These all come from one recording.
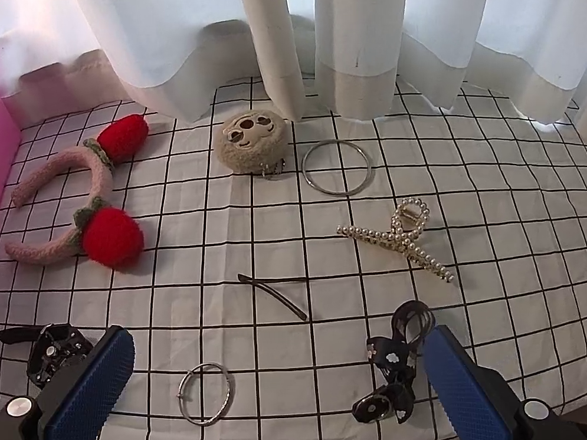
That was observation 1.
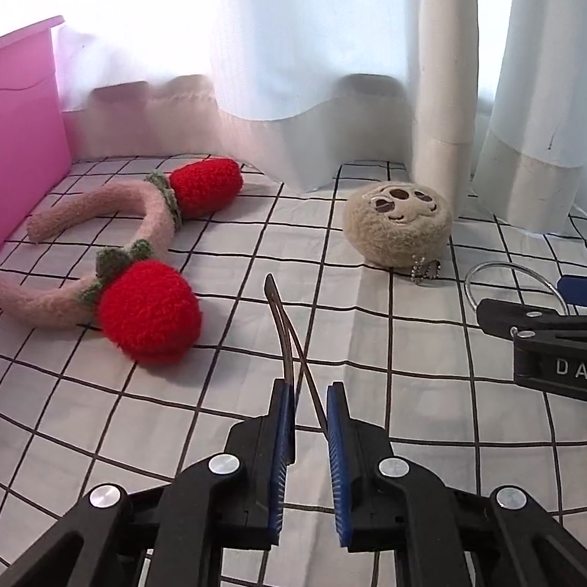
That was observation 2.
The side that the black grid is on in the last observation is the left.
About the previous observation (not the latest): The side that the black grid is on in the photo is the right.
